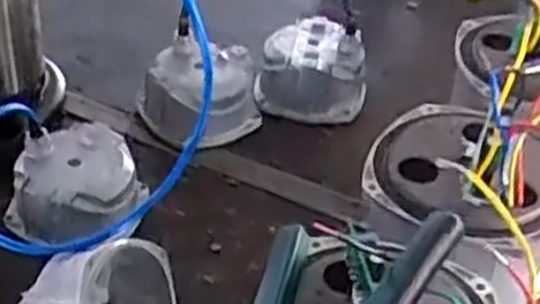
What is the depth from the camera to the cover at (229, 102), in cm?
97.7
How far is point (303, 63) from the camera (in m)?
0.959
